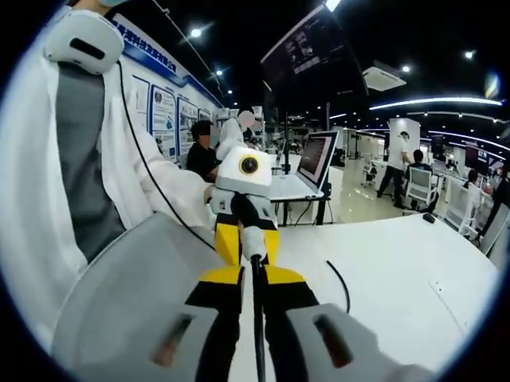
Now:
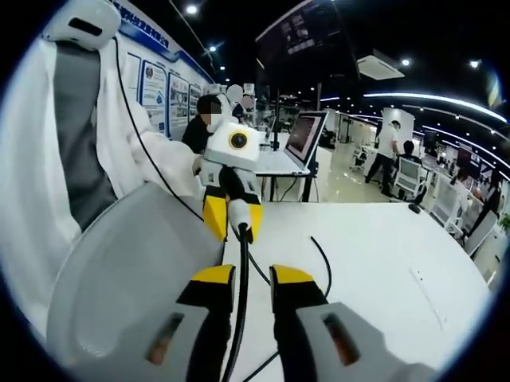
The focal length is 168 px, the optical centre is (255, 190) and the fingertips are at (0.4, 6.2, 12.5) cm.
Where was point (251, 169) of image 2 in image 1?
[264, 194]
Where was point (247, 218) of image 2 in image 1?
[261, 246]
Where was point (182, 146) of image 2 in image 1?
[192, 175]
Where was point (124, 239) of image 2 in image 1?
[133, 271]
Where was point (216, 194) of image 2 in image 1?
[227, 221]
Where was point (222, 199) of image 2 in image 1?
[234, 226]
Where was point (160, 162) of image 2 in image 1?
[169, 192]
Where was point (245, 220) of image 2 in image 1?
[258, 249]
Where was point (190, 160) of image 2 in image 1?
[202, 189]
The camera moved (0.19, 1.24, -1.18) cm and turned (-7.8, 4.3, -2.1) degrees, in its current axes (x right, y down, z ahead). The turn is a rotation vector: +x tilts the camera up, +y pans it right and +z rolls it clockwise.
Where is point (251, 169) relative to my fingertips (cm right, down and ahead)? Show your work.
Same point in image 1: (264, 194)
Lens distortion: small
Corrected for the turn = (264, 194) rotated by (7.8, -4.3, 2.1) degrees = (252, 171)
Disparity in y = 171 - 169 = 2 px, too small to triangulate
Depth by eye ≈ 24.5 cm
Right of the camera = (x - centre x) × depth / focal length = (251 - 255) × 24.5 / 168 = -0.6 cm
Down from the camera = (y - centre y) × depth / focal length = (169 - 190) × 24.5 / 168 = -3.1 cm
From the fingertips = (right, down, depth) - fingertips = (-0.6, -3.1, 24.5) - (0.4, 6.2, 12.5) = (-1.0, -9.3, 12.0) cm
Is that point where the fingertips would close? no
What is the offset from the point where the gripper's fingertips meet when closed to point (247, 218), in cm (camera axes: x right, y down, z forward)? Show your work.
Same point in image 1: (261, 246)
Lens distortion: too large to triangulate
Depth by eye ≈ 15.5 cm
Right of the camera = (x - centre x) × depth / focal length = (247 - 255) × 15.5 / 168 = -0.7 cm
Down from the camera = (y - centre y) × depth / focal length = (218 - 190) × 15.5 / 168 = 2.6 cm
From the fingertips = (right, down, depth) - fingertips = (-0.7, 2.6, 15.5) - (0.4, 6.2, 12.5) = (-1.1, -3.6, 3.0) cm
Is that point where the fingertips would close? no
